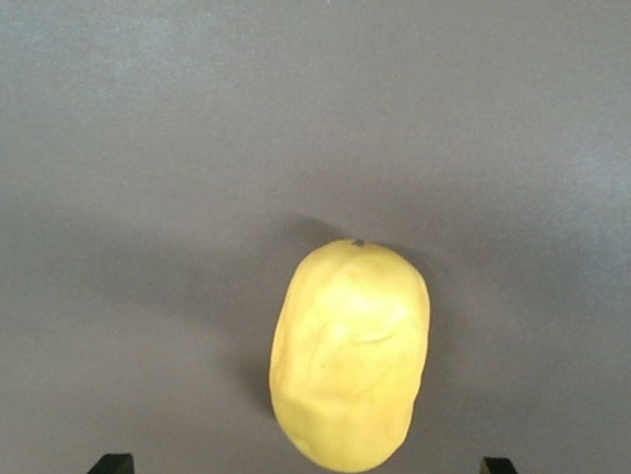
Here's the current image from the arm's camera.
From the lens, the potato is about 19.7 centimetres away.
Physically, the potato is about 8.4 centimetres in length.
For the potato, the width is 5.5 centimetres.
